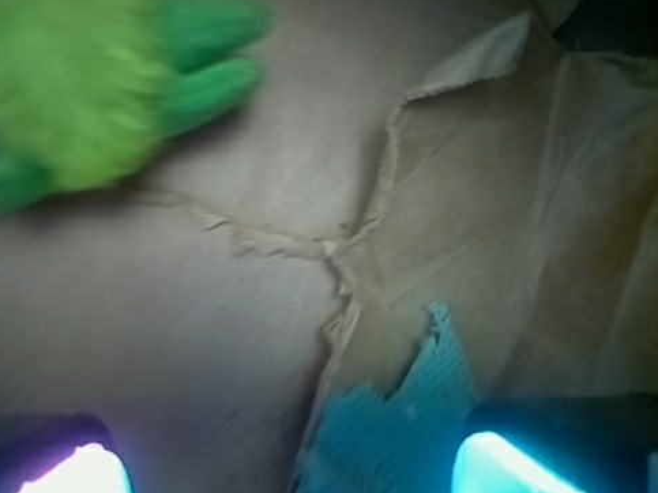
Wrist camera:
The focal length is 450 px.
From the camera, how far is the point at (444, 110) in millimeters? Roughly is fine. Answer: 108 millimeters
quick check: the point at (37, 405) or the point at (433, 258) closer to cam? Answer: The point at (37, 405)
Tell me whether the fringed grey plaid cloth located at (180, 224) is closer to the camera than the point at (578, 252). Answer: Can't see any fringed grey plaid cloth
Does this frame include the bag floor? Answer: Yes
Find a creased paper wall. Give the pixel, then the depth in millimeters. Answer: (545, 224), 122 millimeters
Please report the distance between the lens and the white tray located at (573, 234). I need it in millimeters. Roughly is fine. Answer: No white tray in view
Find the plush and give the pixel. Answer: (40, 74)
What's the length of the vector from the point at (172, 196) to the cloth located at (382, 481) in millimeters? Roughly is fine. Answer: 83 millimeters
